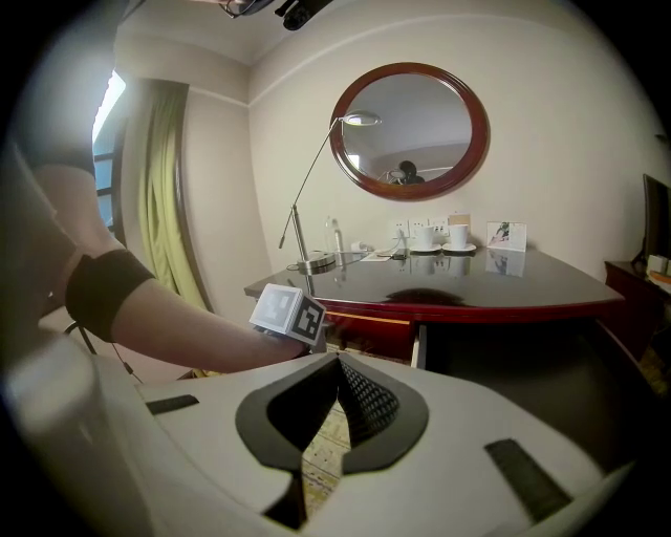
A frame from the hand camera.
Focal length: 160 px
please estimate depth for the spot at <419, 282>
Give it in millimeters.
About 362 millimeters.
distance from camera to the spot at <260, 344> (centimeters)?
About 18.1 centimeters.
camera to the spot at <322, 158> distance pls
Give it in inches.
About 32.9 inches.
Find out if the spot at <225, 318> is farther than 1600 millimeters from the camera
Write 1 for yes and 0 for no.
0
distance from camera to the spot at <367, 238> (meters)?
About 0.861 meters.
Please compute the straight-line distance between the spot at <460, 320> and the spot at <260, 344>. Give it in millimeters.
About 320 millimeters.
